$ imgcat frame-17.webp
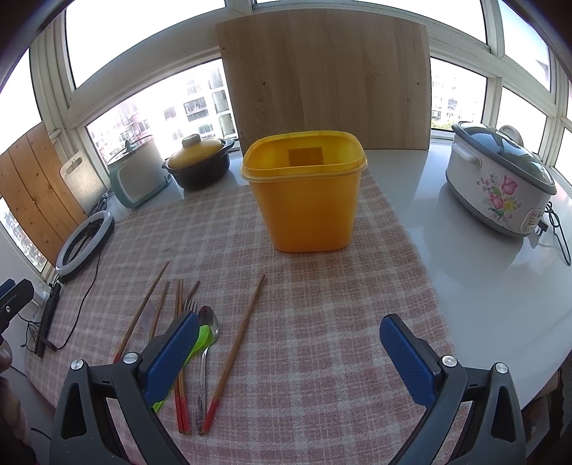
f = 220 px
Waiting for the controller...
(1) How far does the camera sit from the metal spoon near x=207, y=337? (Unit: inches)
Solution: 9.8 inches
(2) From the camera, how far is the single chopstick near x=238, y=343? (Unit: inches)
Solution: 9.6 inches
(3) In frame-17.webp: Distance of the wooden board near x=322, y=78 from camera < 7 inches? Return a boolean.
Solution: false
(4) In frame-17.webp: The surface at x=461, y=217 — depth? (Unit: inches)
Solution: 12.9 inches
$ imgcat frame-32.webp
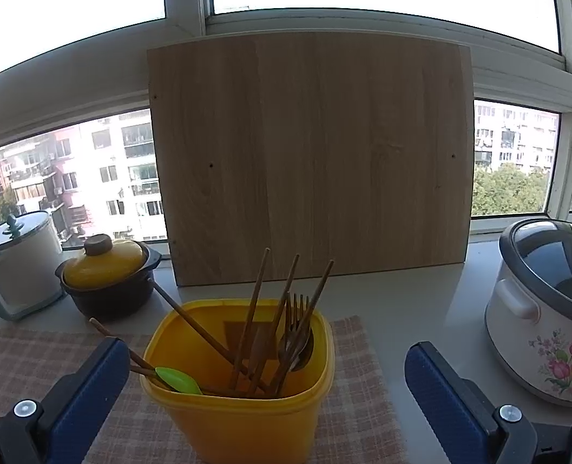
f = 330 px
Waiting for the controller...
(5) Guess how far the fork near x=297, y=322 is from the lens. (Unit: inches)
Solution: 11.4 inches
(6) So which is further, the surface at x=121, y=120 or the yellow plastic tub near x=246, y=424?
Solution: the surface at x=121, y=120
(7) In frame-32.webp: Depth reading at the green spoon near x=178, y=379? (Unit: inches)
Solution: 8.8 inches
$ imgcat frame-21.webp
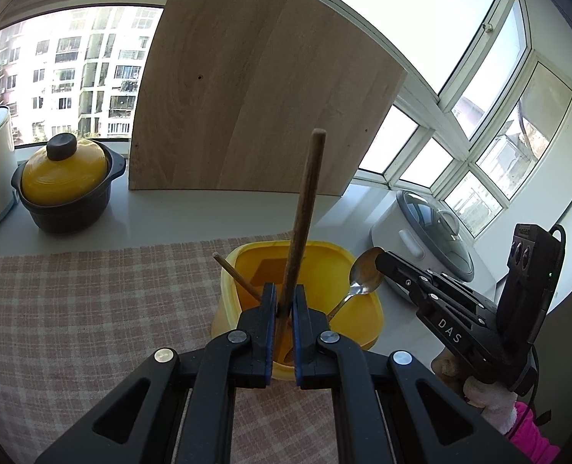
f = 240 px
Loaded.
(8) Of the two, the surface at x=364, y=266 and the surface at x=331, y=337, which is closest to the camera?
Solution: the surface at x=331, y=337
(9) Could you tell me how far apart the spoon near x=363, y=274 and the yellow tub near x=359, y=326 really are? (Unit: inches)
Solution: 2.3 inches
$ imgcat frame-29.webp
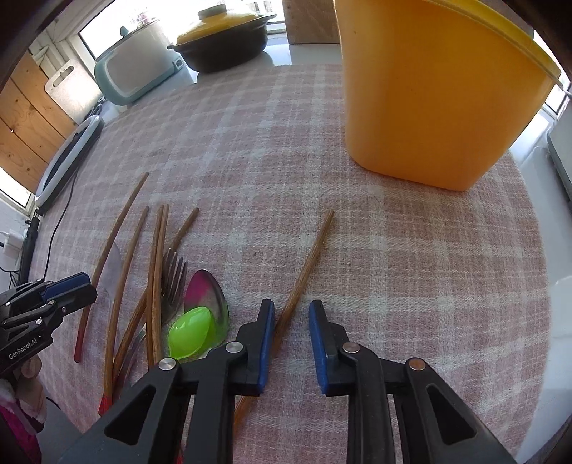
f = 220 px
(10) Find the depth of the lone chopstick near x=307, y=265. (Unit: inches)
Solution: 5.2 inches
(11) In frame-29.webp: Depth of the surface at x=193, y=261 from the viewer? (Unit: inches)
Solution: 5.9 inches
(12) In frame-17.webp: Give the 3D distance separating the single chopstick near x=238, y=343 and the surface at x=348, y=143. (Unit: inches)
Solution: 11.7 inches
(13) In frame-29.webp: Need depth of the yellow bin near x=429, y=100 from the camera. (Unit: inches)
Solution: 2.9 inches
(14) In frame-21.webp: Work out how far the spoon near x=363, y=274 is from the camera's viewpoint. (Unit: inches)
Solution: 8.3 inches
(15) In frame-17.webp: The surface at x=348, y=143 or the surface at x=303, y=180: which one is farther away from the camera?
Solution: the surface at x=348, y=143
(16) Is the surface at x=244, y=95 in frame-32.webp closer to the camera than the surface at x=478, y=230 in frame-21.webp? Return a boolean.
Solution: true
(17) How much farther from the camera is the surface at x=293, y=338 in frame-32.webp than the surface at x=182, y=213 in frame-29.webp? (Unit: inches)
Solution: 4.9 inches
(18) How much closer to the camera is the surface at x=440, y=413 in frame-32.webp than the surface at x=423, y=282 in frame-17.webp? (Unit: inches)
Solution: 6.8 inches
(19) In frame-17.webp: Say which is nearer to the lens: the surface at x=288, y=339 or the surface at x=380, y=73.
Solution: the surface at x=288, y=339
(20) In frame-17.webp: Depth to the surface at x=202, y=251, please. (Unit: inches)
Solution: 13.9 inches
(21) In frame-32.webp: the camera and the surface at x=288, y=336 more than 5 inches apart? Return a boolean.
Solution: true
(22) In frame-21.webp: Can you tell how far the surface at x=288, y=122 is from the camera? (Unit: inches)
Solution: 16.5 inches
